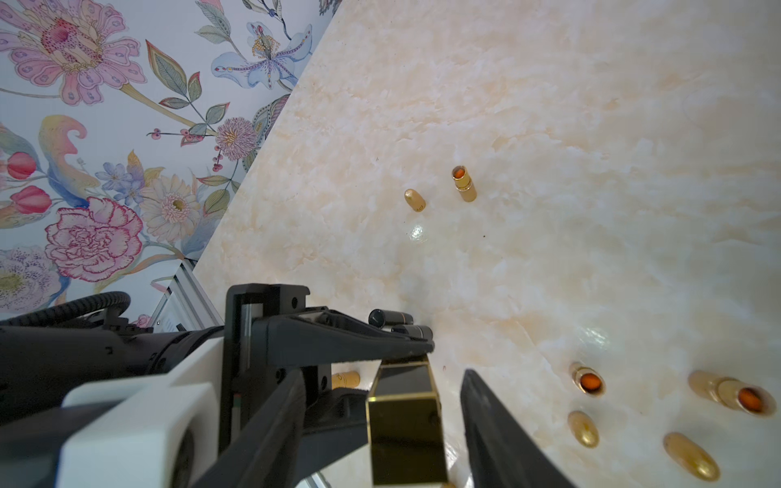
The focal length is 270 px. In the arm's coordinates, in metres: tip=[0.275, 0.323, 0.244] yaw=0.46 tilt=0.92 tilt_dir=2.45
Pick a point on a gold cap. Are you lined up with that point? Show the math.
Gold cap: pixel (413, 197)
Where the gripper would land if it went straight down: (486, 358)
Error right in the picture ≈ -0.061 m
Error up in the picture ≈ 0.174 m
Picture right, in the arm's axes = (cos(yaw), sin(yaw)) = (cos(0.46), sin(0.46)) = (0.896, 0.444)
Picture up, in the arm's axes = (-sin(yaw), cos(yaw)) = (-0.444, 0.896)
Move = error right · picture right + error up · picture up = -0.061 · (0.896, 0.444) + 0.174 · (-0.444, 0.896) = (-0.132, 0.129) m
Goal = tip + move = (0.275, 0.323) + (-0.132, 0.129) = (0.143, 0.452) m
Length of the move = √((-0.132)² + 0.129²) = 0.185 m
Lined up (within 0.02 m)? 0.185 ≥ 0.02, so no
